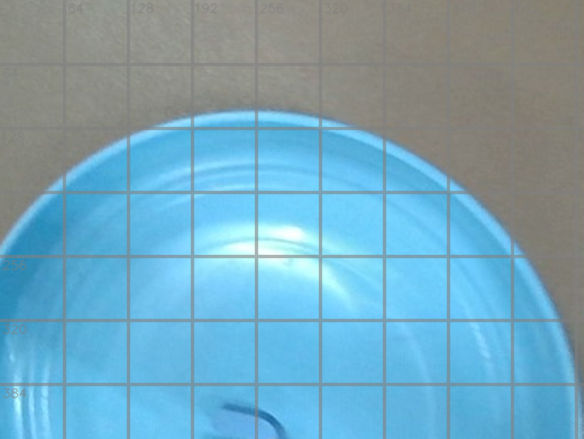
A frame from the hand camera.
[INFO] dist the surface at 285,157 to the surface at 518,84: 7.8 cm
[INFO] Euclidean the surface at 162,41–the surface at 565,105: 13.5 cm
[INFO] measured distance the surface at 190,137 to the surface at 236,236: 3.6 cm
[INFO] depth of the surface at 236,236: 22.1 cm
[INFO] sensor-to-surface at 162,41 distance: 23.4 cm
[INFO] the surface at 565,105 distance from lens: 21.5 cm
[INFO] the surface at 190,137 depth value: 20.9 cm
